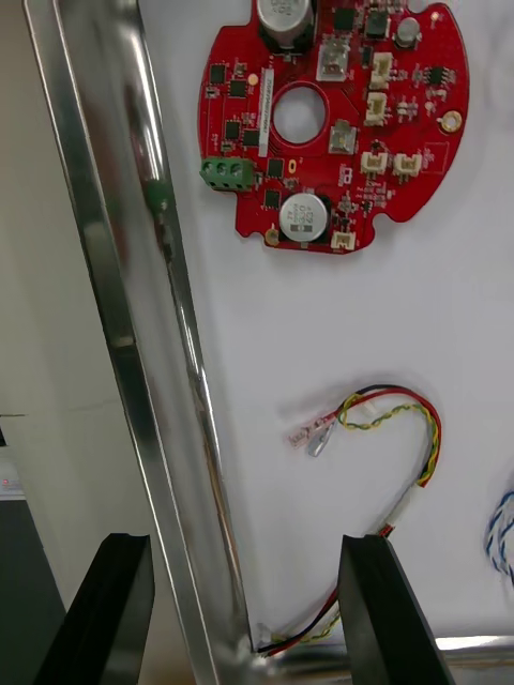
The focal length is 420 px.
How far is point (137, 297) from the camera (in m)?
0.15
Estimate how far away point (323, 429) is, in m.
0.18
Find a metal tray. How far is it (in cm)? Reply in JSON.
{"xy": [118, 267], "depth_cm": 14.0}
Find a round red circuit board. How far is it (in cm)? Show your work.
Pixel: (332, 117)
Endpoints: (197, 126), (464, 126)
Apparent size = 464 - 197 = 267 px
Actual size ≈ 9.0 cm
Distance = focal length * actual size / apparent size = 420 * 9.0 / 267 = 14.2 cm
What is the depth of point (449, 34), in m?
0.13
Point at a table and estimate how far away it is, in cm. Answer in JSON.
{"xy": [42, 321], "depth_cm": 18.0}
